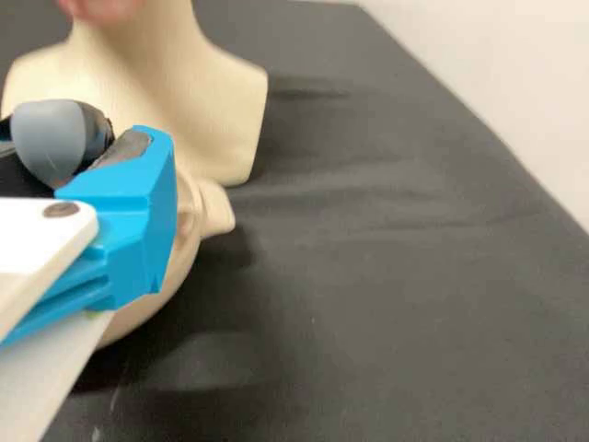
does the spot at x=120, y=403 exceed 150 mm in distance from the camera
A: Yes
B: No
-> A
Checking: how far is the spot at x=458, y=113 from my camera right now?
A: 762 mm
B: 472 mm
C: 293 mm
D: 182 mm
-> B
How far from the camera would you say the spot at x=485, y=234 is?
A: 314 mm
B: 88 mm
C: 166 mm
D: 593 mm
-> A
Checking: how far is the spot at x=248, y=330 from my camera right now?
A: 57 mm
B: 233 mm
C: 115 mm
-> B
Could you check if the spot at x=49, y=70 is closer to the camera than 500 mm?
A: No
B: Yes
-> B
